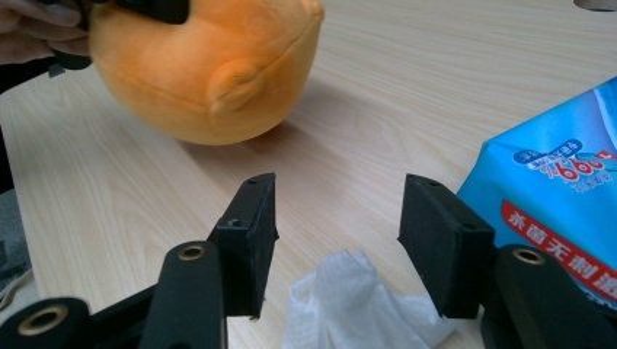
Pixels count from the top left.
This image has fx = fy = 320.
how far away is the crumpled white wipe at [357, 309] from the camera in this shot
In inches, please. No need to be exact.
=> The depth is 5 in.
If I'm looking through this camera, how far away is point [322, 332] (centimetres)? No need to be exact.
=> Somewhere near 13 cm.
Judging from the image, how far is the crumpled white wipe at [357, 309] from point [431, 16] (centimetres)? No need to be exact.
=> It's about 35 cm.
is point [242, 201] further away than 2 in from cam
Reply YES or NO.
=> YES.
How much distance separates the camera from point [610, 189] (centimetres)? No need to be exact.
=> 11 cm.
